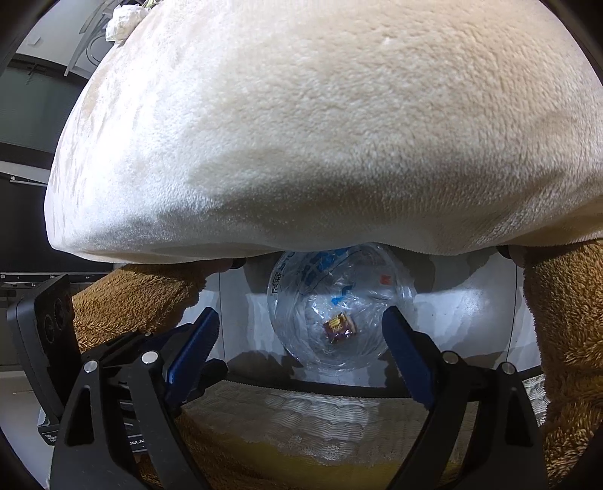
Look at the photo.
Seen from the camera, the small dark red packet seen at 339,327 lies further off than the point at 158,169 by about 39 centimeters.
The range from the camera to the large cream plush bulk seen at 320,132 is 6 centimeters.
A straight line from the point at 256,342 to the point at 394,158 would be 63 centimeters long.
Measured point to point, the large cream plush bulk seen at 320,132 and the small dark red packet seen at 339,327 are 47 centimeters apart.
